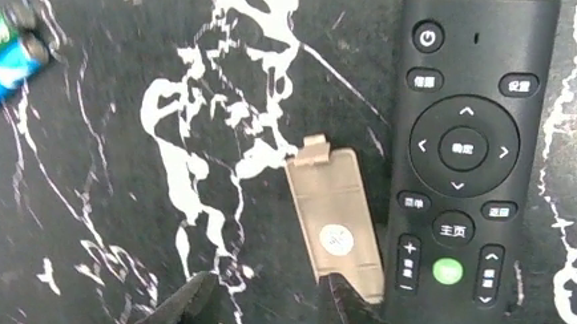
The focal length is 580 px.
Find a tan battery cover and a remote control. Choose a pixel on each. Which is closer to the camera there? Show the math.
Tan battery cover: pixel (323, 169), depth ≈ 18.7 cm
Remote control: pixel (479, 39), depth ≈ 14.8 cm
Depths: 14.8 < 18.7
Answer: remote control
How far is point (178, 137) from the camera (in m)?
0.20
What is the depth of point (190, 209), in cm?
21.0
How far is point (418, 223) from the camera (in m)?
0.17
